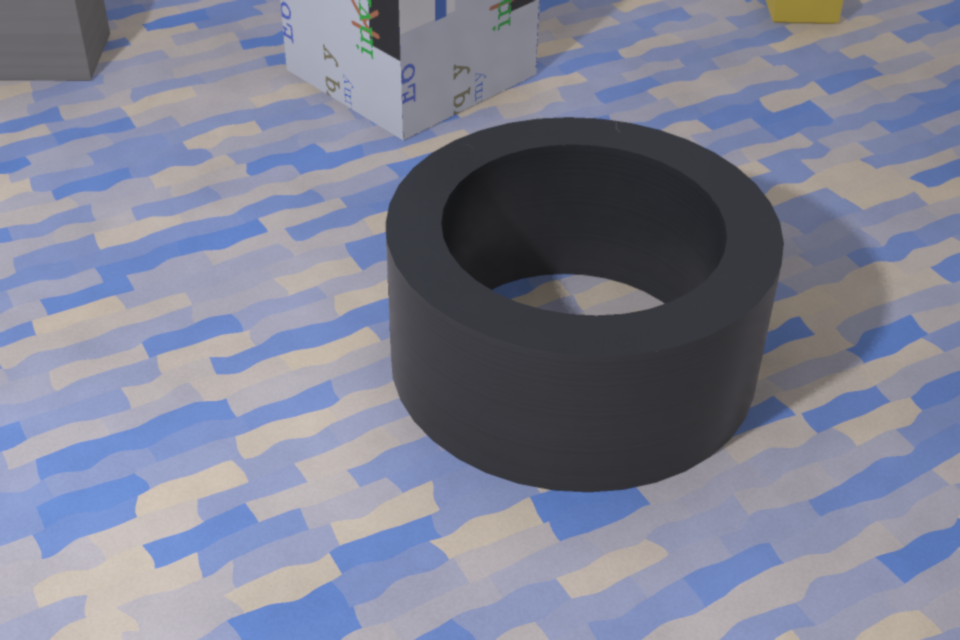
Q1. The surface at column 607, row 111 is how far from the camera?
A1. ~0.482 m.

Q2. The surface at column 531, row 258: less than 0.3 m from camera? (Y/N)
A2. N.

Q3. How far would I have to move to get from the surface at column 414, row 282 to the surface at column 607, row 111 in a straight line?
A3. ~0.179 m.

Q4. Please tell me the depth of the surface at column 201, row 111 as seen from the camera.
A4. ~0.478 m.

